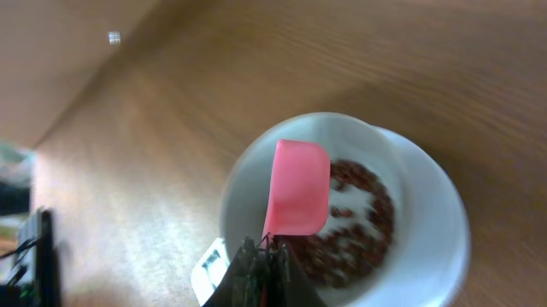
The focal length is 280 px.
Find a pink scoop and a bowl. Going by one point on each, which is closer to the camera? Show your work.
Pink scoop: pixel (297, 214), depth ≈ 10.1 cm
Bowl: pixel (352, 141), depth ≈ 19.0 cm
Comparison: 10.1 < 19.0
Closer to the camera: pink scoop
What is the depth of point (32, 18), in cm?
66.1
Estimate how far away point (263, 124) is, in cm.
33.8
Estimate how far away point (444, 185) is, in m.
0.174
